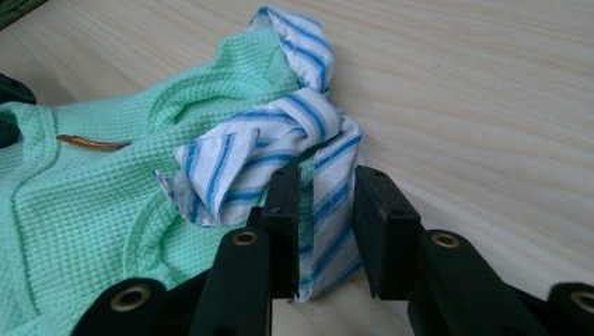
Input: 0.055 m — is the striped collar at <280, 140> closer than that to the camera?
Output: No
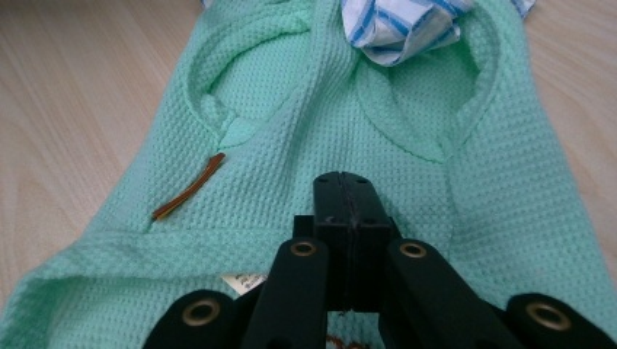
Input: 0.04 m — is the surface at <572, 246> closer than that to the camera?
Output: No
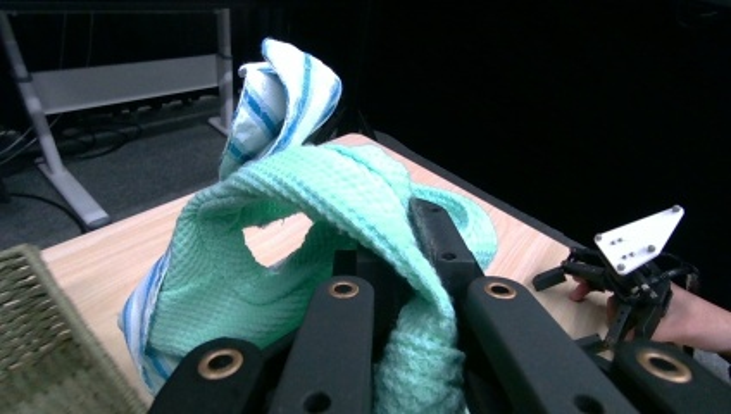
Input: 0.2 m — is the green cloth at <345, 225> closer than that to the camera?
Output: Yes
